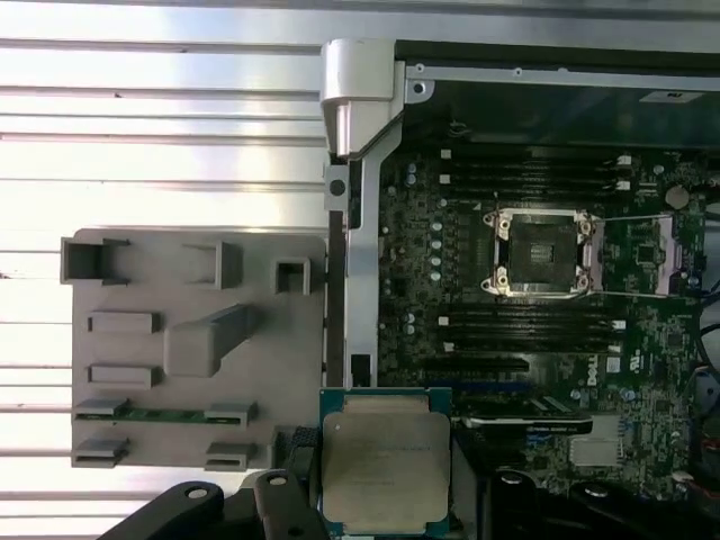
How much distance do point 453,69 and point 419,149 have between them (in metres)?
0.152

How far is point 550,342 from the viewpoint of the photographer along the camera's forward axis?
381mm

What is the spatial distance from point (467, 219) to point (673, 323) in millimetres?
205

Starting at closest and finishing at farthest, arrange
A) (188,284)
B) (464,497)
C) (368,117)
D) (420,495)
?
(464,497) → (420,495) → (368,117) → (188,284)

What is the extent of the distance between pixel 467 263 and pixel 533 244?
0.059m

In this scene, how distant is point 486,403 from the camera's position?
340 millimetres

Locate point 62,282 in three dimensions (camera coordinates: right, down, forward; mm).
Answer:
(-232, 6, 344)

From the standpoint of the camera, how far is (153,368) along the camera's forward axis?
38.2 cm

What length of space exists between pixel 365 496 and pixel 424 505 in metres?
0.020

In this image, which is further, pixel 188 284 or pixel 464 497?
pixel 188 284

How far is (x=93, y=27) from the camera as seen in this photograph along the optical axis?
0.382 m

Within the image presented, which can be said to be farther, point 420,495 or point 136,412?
point 136,412

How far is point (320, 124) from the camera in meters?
0.390

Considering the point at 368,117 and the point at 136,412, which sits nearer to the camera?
the point at 368,117

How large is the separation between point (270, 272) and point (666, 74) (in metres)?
0.303

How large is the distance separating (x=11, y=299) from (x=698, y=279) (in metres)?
0.603

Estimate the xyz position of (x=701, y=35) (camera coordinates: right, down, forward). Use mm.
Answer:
(310, -218, 400)

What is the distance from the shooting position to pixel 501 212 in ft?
1.231

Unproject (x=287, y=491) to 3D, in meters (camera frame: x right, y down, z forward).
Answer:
(-0.017, 0.050, 0.102)

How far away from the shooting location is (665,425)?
389 millimetres

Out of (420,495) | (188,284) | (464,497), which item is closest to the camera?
(464,497)

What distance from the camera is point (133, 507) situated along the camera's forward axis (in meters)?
0.398

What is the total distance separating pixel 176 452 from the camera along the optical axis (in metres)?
0.391
